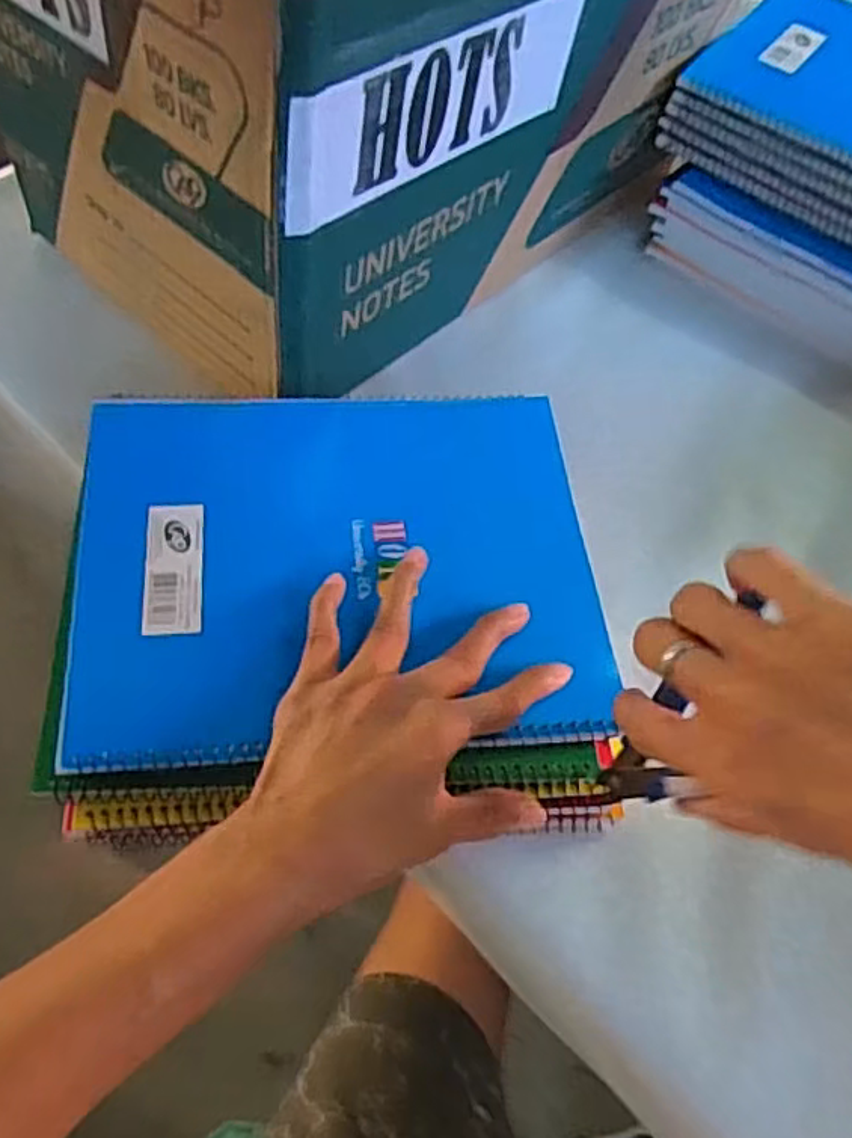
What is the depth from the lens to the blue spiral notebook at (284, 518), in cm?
42.2
